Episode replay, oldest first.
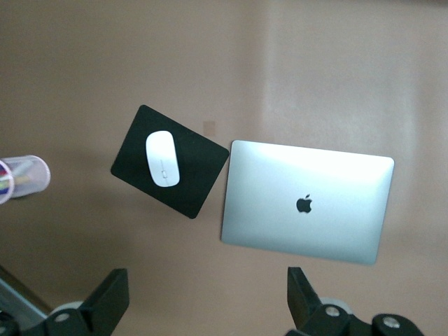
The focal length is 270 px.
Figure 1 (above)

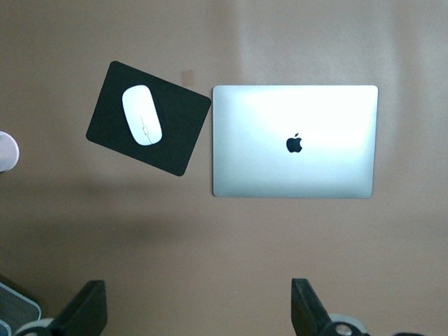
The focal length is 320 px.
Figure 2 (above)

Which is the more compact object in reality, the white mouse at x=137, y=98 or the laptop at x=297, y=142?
The white mouse
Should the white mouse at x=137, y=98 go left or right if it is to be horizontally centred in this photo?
Right
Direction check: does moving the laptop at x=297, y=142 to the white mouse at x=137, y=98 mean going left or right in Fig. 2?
Left
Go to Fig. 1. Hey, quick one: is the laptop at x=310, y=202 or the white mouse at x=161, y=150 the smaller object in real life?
The white mouse
